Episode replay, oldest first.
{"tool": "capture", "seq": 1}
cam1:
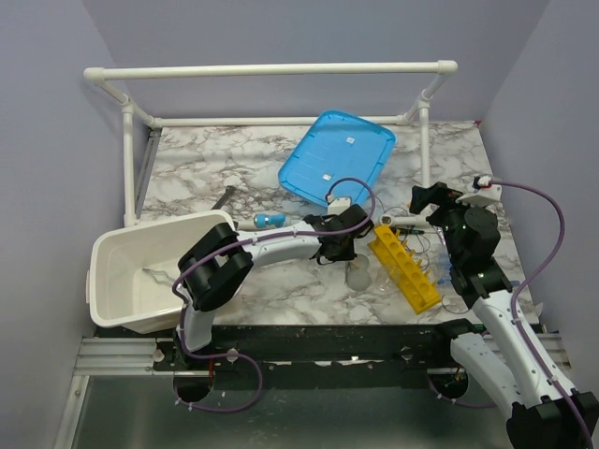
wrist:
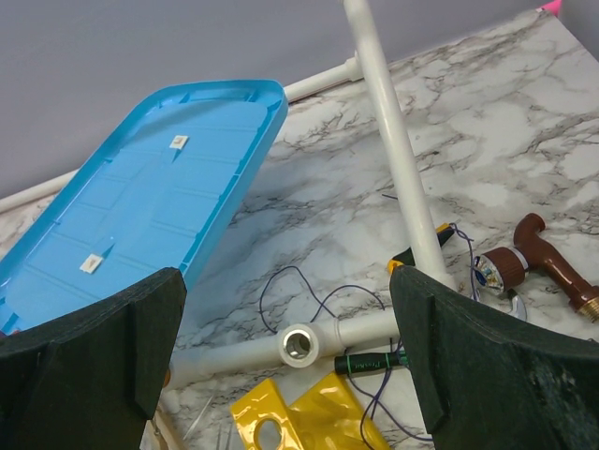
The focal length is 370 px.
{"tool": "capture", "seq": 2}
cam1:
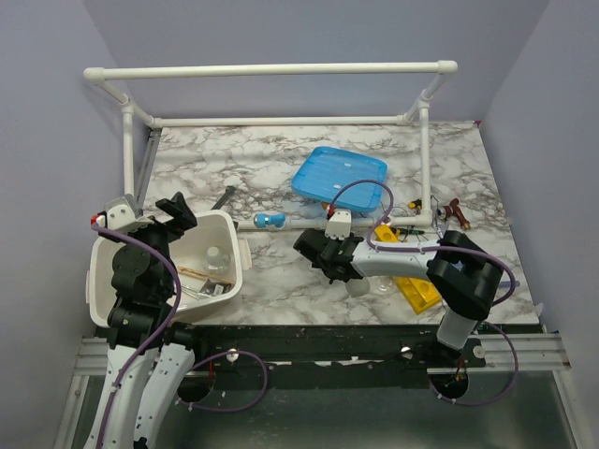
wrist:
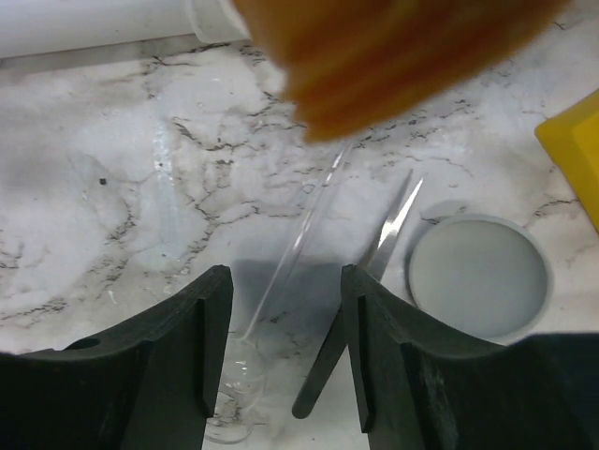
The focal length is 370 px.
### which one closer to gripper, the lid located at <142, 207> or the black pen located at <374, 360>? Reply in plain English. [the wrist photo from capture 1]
Of the lid located at <142, 207> and the black pen located at <374, 360>, the manipulator's fingertips sit nearer to the black pen.

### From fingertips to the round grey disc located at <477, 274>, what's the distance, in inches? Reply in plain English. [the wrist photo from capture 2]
Distance from the fingertips to the round grey disc located at <477, 274>: 3 in.

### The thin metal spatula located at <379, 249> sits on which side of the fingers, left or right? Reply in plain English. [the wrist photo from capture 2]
With the gripper as reference, the thin metal spatula located at <379, 249> sits to the right.

